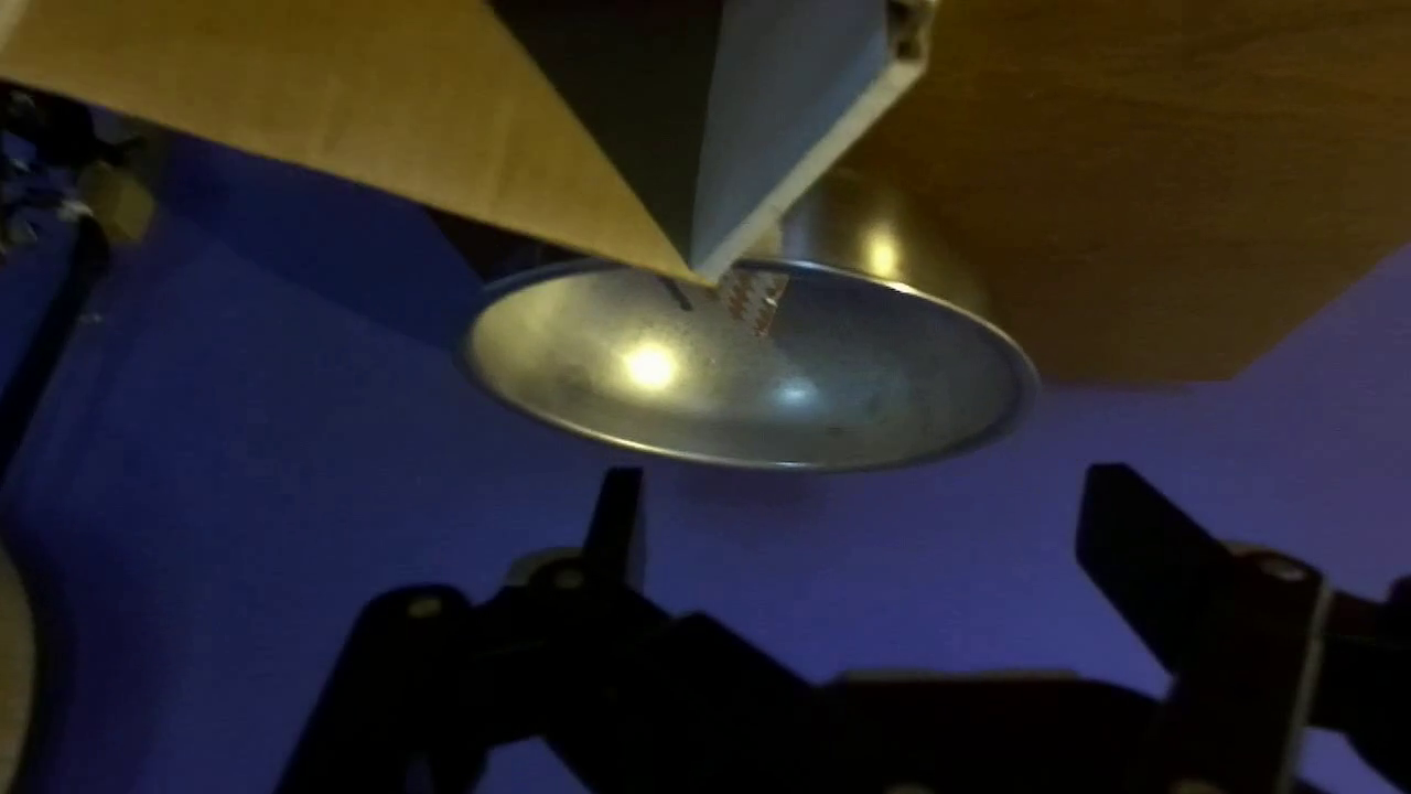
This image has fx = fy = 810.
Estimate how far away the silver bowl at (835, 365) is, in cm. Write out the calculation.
True size ≈ 17.2 cm
Edge pixels: (538, 418), (981, 288)
Size in the image = √((981 − 538)² + (418 − 288)²) = 462 px
Distance from the camera = focal length × true size ÷ size in the image = 810 × 17.2 ÷ 462 = 30.2 cm
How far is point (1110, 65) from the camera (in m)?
0.221
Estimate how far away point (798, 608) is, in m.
0.414
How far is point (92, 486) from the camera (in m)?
0.481
